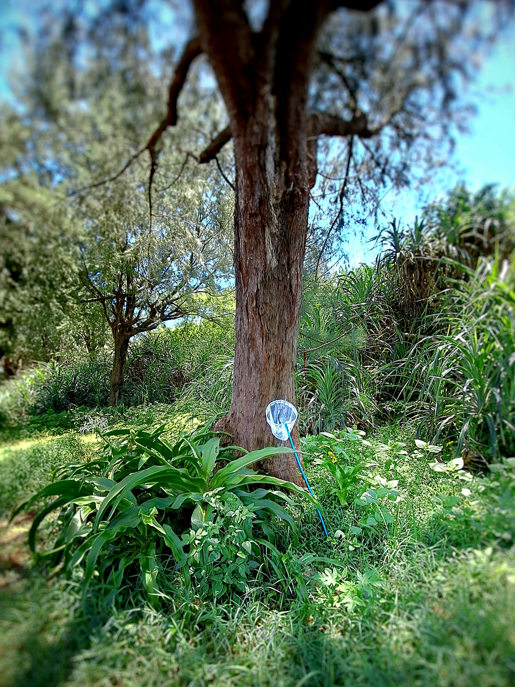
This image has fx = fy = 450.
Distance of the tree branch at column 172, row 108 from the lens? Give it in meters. Roughly 2.95 m.
